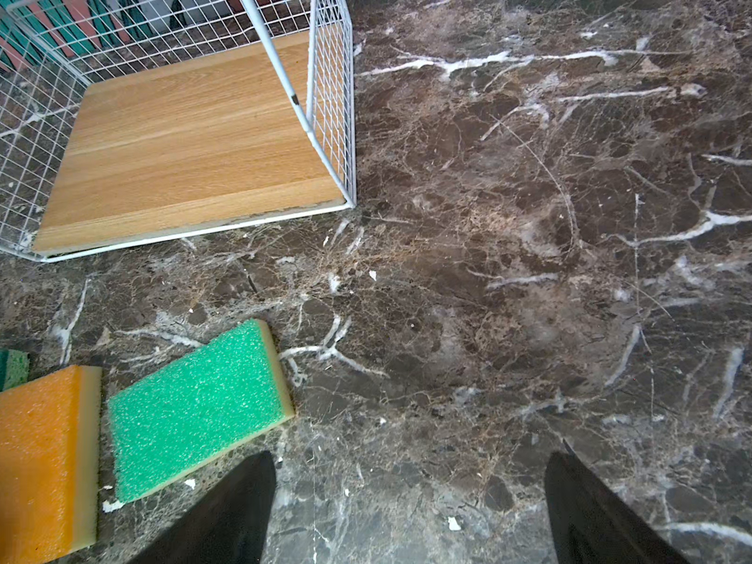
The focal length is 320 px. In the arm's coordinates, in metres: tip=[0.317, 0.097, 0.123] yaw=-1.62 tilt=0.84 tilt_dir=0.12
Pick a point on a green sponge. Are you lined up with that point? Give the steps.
Green sponge: pixel (215, 398)
Where the gripper would land if lowered straight down: (438, 444)
Offset right in the picture ~ -0.146 m
Offset up in the picture ~ 0.027 m
Picture right, in the arm's axes = (cos(yaw), sin(yaw)) = (cos(-1.62), sin(-1.62)) = (-0.049, -0.999)
Picture up, in the arm's axes = (-sin(yaw), cos(yaw)) = (0.999, -0.049)
Move = offset right * picture right + offset up * picture up = -0.146 * (-0.049, -0.999) + 0.027 * (0.999, -0.049) = (0.034, 0.145) m
New position = tip + move = (0.317, 0.097) + (0.034, 0.145) = (0.351, 0.242) m
Length of the move = sqrt(0.034**2 + 0.145**2) = 0.149 m
Lined up (within 0.02 m)? 0.149 >= 0.02, so no
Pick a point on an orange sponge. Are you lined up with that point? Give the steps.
Orange sponge: pixel (36, 521)
Where the gripper would land if lowered straight down: (438, 444)
Offset right in the picture ~ -0.267 m
Offset up in the picture ~ -0.044 m
Picture right, in the arm's axes = (cos(yaw), sin(yaw)) = (cos(-1.62), sin(-1.62)) = (-0.049, -0.999)
Picture up, in the arm's axes = (-sin(yaw), cos(yaw)) = (0.999, -0.049)
Move = offset right * picture right + offset up * picture up = -0.267 * (-0.049, -0.999) + (-0.044) * (0.999, -0.049) = (-0.031, 0.269) m
New position = tip + move = (0.317, 0.097) + (-0.031, 0.269) = (0.286, 0.366) m
Length of the move = sqrt((-0.031)**2 + 0.269**2) = 0.271 m
Lined up (within 0.02 m)? 0.271 >= 0.02, so no
